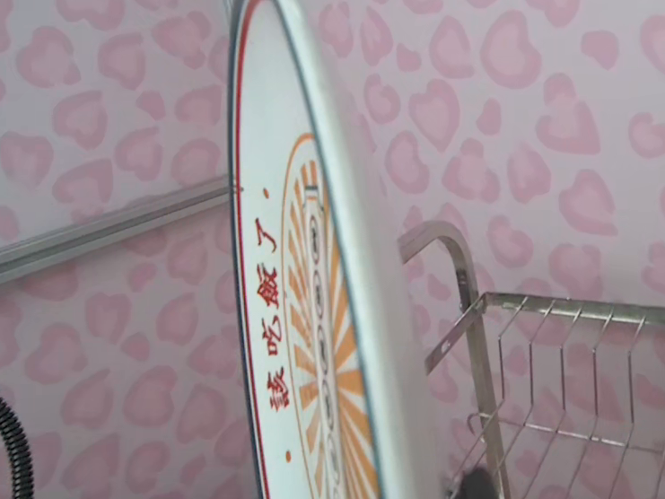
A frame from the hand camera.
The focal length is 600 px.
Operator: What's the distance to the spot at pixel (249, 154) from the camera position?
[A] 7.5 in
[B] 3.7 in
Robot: [A]
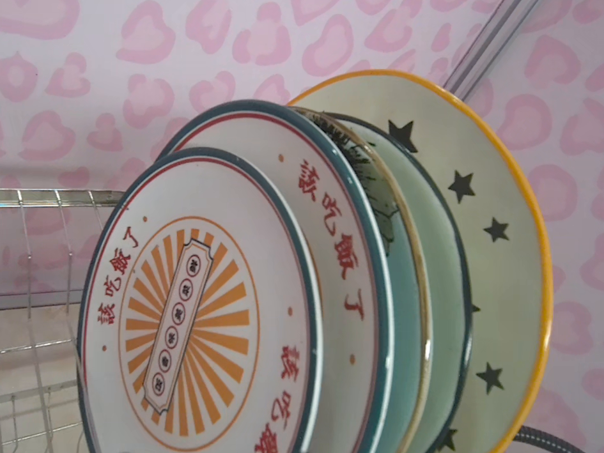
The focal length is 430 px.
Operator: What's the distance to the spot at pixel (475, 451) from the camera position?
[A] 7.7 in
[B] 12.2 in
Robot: [A]
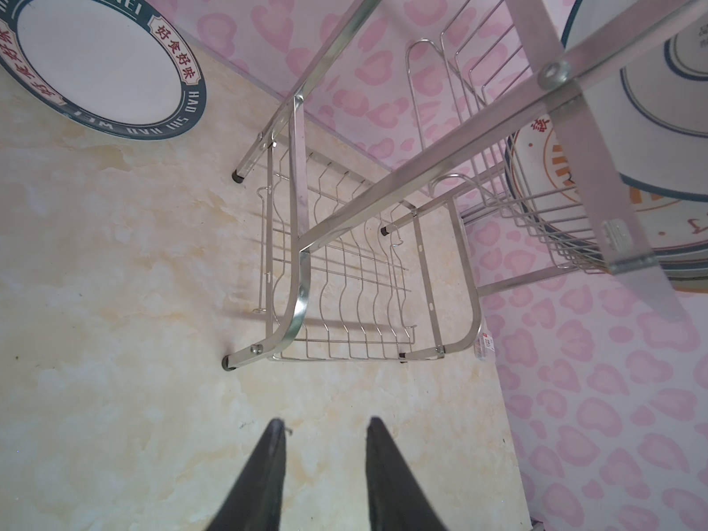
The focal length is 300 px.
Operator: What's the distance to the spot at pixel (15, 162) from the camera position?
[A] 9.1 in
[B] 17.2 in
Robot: [A]
